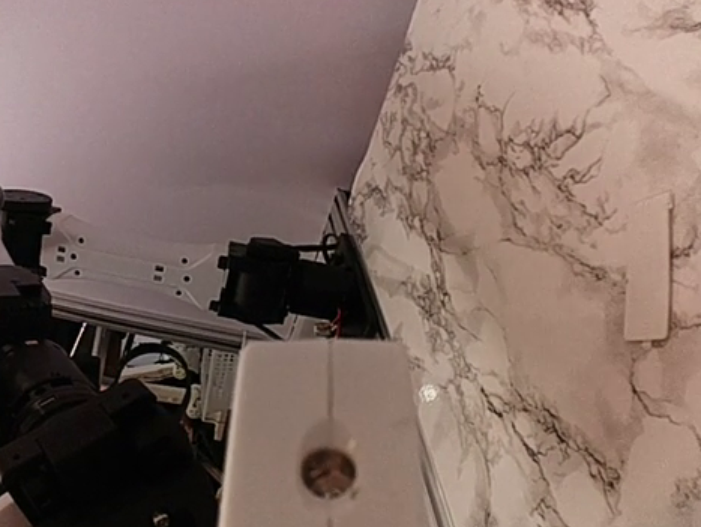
What's the camera depth reading for point 490,284?
Options: 567 mm | 322 mm
322 mm
What's the camera depth reading for point 434,83?
Options: 338 mm | 476 mm
476 mm
What's the camera depth reading for point 464,191?
Options: 215 mm | 379 mm | 122 mm
379 mm
